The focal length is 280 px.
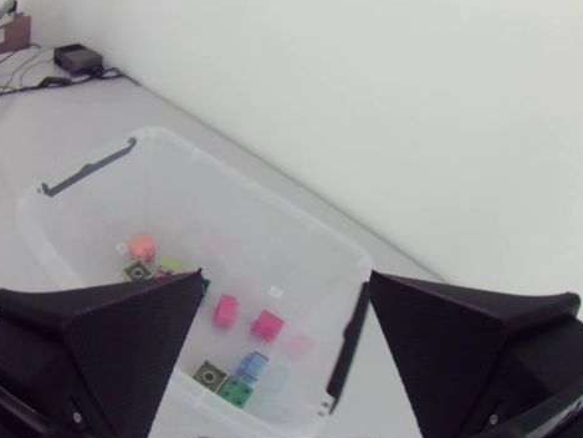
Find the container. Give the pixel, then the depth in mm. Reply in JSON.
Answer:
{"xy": [90, 171], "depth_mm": 224}

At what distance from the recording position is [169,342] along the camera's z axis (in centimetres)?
7.4

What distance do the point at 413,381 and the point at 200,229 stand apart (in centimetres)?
28.9

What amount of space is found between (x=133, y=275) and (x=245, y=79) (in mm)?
455

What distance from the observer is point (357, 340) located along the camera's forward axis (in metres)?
0.185

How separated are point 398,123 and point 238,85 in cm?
35.1

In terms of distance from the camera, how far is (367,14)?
15.11 inches

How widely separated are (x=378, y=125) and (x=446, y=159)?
0.472 ft

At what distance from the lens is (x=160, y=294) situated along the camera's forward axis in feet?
0.225

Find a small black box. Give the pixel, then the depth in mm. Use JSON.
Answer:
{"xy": [81, 55], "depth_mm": 616}

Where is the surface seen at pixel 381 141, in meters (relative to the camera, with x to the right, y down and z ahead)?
(0.168, -0.144, 0.498)

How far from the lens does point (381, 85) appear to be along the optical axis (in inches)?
17.48

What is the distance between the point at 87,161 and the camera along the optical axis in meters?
0.222

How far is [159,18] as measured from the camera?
550 millimetres

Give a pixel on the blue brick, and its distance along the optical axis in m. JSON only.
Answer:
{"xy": [254, 367], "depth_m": 0.286}

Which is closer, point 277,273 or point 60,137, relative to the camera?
point 277,273

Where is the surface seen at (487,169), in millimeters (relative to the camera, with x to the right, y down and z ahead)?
(361, -86, 423)

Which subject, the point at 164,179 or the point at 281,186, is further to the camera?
the point at 281,186

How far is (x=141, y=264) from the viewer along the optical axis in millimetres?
329

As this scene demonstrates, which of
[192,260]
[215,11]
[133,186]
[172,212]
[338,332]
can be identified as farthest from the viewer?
[215,11]
